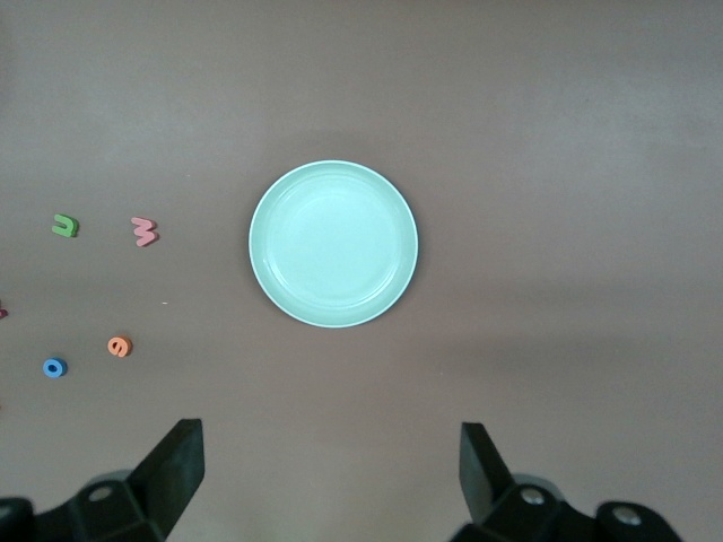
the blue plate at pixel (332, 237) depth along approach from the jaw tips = 15 in
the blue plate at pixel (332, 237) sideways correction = 1 in to the left
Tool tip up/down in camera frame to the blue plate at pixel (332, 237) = Up
